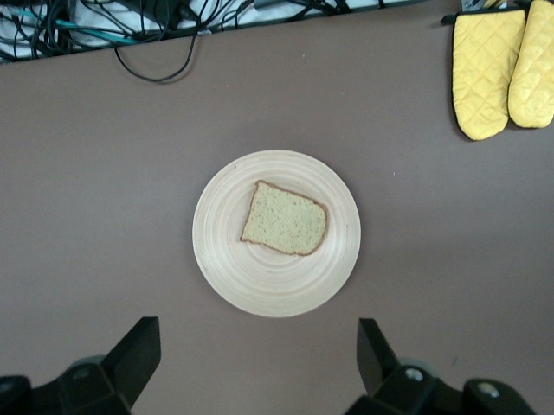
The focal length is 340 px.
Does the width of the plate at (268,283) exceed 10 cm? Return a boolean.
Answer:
true
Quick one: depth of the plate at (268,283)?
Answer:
62.8 cm
